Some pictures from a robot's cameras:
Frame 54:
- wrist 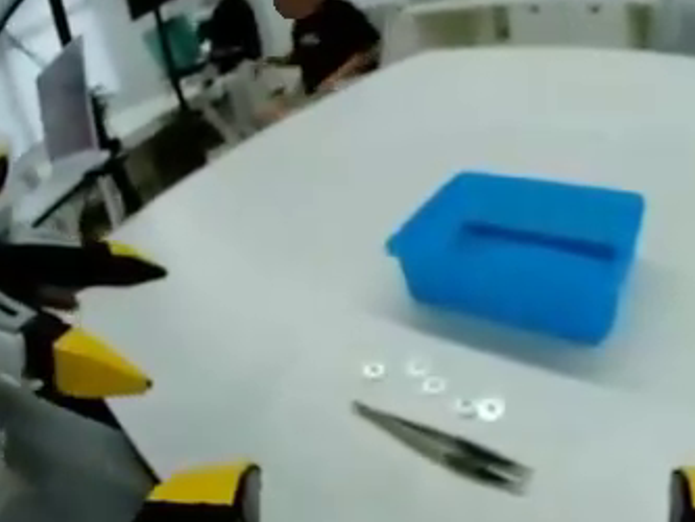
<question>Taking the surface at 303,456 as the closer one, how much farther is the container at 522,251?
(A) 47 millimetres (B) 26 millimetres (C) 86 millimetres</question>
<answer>C</answer>
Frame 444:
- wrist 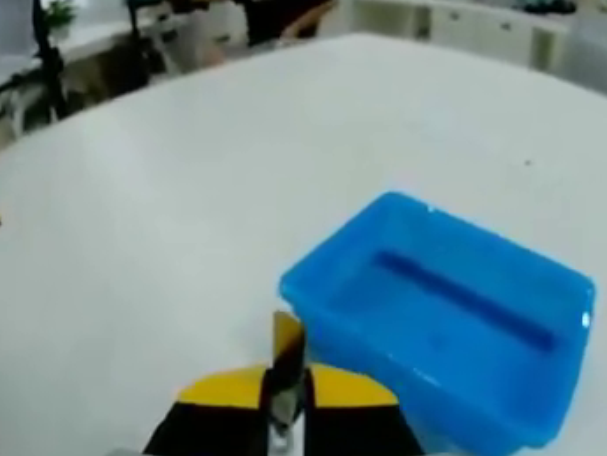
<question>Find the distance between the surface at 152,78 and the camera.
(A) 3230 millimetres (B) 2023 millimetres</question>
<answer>B</answer>
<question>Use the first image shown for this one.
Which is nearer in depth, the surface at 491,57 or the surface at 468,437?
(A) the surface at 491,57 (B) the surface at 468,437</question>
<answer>B</answer>
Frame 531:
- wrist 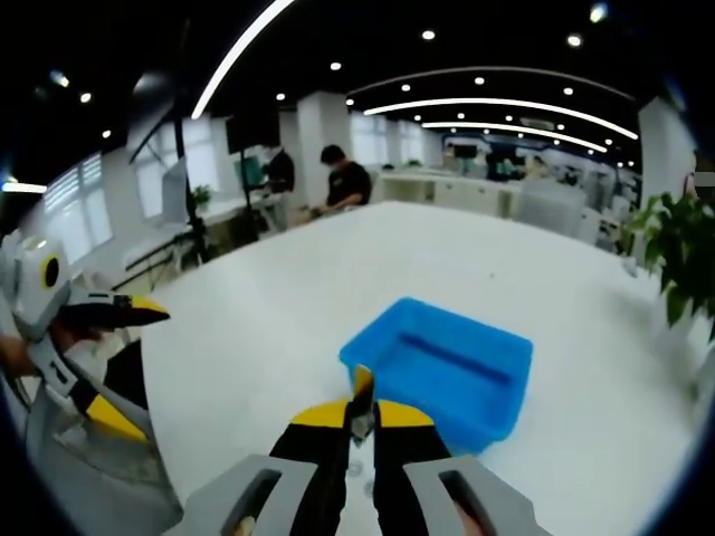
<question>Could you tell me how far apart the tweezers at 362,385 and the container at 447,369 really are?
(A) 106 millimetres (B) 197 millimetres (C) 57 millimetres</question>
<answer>B</answer>
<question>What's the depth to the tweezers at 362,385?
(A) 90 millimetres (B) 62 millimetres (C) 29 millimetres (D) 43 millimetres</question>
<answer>A</answer>
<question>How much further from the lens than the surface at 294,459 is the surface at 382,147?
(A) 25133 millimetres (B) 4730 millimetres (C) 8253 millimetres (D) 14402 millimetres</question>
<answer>B</answer>
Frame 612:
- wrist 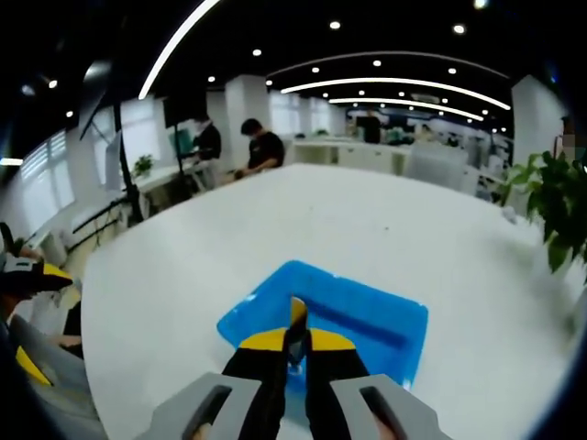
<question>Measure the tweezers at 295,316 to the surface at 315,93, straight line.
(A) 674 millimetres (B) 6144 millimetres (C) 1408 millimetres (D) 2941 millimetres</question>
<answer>B</answer>
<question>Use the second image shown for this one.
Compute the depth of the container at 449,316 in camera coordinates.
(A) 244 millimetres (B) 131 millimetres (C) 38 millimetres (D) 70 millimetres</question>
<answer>A</answer>
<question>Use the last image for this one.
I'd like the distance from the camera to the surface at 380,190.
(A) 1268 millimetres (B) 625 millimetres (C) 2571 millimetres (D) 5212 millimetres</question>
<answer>B</answer>
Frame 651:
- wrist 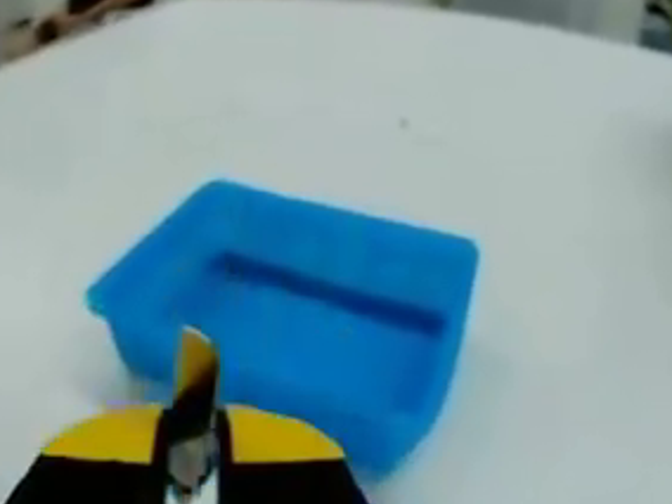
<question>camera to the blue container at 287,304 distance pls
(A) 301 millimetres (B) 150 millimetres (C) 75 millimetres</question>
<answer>A</answer>
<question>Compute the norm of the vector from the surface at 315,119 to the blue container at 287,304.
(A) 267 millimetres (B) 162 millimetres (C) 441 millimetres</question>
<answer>A</answer>
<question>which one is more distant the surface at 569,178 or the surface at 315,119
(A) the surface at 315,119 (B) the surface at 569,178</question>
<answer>A</answer>
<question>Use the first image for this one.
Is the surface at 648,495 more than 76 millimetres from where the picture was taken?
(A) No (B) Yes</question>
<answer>B</answer>
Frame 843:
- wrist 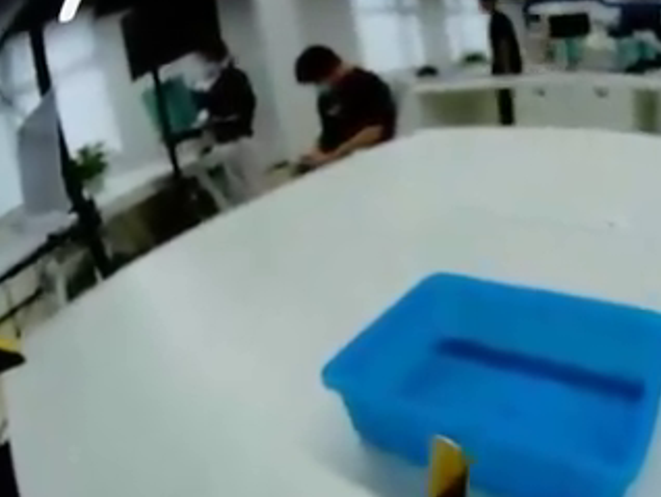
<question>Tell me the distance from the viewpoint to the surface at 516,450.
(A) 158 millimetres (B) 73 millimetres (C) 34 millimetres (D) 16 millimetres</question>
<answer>A</answer>
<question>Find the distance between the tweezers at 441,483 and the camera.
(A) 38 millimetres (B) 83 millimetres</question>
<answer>B</answer>
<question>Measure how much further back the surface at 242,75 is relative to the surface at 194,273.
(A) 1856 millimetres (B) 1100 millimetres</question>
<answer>A</answer>
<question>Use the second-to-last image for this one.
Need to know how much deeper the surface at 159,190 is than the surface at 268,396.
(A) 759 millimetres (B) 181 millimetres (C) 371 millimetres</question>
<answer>B</answer>
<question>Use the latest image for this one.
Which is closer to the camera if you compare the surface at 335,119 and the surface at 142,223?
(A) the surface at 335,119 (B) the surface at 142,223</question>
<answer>A</answer>
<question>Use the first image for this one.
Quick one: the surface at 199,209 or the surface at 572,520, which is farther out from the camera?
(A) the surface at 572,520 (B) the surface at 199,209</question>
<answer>B</answer>
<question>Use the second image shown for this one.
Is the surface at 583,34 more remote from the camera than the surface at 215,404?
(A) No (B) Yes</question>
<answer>B</answer>
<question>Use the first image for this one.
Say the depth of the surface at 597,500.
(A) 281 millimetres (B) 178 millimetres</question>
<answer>B</answer>
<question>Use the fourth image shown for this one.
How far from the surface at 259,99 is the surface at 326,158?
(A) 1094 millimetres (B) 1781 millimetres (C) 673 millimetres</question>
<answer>B</answer>
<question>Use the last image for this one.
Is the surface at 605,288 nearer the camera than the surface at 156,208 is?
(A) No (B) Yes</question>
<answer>B</answer>
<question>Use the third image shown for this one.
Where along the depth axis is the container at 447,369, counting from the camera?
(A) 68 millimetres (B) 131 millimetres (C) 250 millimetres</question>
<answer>C</answer>
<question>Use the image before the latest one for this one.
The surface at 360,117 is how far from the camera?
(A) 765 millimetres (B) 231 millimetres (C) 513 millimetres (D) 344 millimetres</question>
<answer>C</answer>
